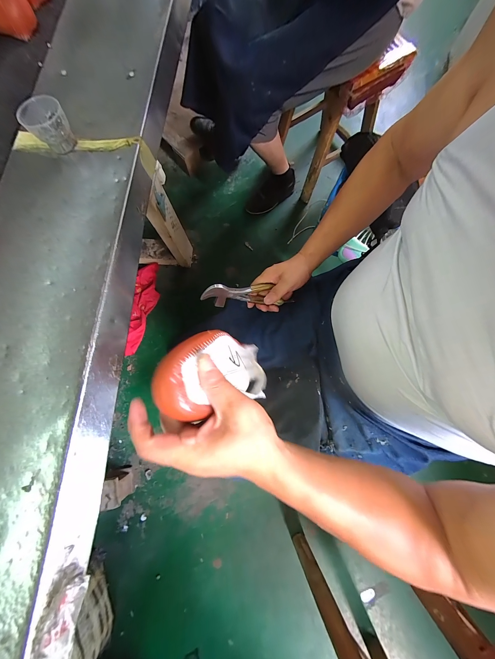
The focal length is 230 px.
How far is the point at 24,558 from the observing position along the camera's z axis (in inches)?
11.13

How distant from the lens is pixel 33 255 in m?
0.357

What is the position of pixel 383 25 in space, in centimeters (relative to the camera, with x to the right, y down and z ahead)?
(37.1, -83.2, 63.6)

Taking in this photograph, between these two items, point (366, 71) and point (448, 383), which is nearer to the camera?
point (448, 383)

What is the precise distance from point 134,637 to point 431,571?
4.028 ft

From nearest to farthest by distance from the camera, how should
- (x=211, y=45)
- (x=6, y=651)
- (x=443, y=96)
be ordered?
(x=443, y=96), (x=6, y=651), (x=211, y=45)

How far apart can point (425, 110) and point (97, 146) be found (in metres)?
0.481

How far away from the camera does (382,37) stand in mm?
669

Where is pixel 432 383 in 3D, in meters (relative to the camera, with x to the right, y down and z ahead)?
(0.185, 0.054, 0.233)

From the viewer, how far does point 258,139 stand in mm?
840

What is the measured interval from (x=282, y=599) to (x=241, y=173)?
181.6cm

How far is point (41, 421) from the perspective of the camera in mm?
306

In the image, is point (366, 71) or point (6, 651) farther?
point (366, 71)

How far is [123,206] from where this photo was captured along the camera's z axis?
368 mm

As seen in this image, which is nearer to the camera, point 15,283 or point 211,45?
point 15,283

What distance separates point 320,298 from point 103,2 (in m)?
0.781

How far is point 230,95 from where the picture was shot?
73.1cm

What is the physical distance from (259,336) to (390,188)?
335mm

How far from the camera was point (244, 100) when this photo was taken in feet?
2.360

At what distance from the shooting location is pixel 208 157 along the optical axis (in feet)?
3.849

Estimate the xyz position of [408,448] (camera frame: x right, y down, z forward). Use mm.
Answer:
(255, 189, 369)

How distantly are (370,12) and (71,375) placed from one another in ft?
3.498

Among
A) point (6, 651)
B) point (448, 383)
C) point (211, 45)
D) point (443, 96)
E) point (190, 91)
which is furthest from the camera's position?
point (190, 91)
